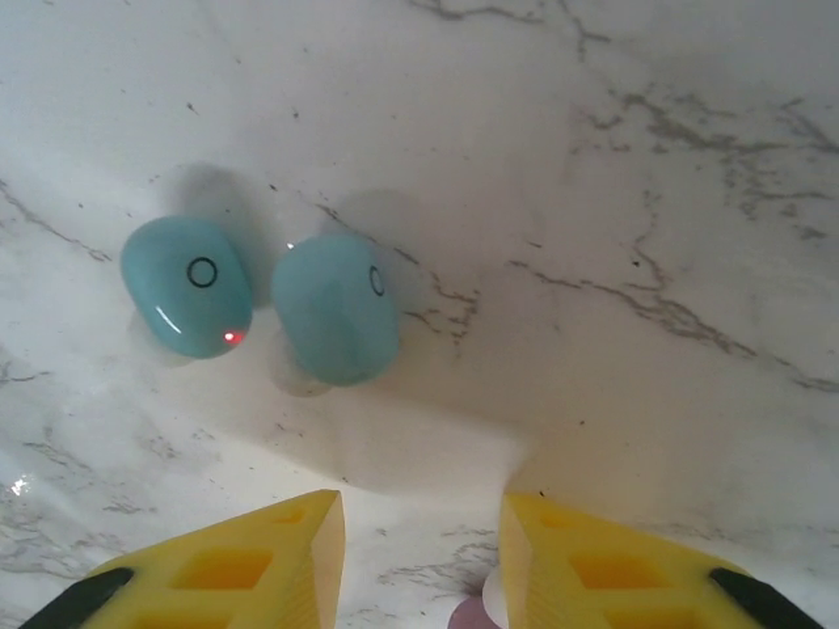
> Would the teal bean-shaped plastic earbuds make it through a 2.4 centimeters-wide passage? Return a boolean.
True
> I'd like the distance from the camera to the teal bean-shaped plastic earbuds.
Roughly 6.4 centimeters.
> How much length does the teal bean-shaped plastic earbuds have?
Roughly 2.0 centimeters.
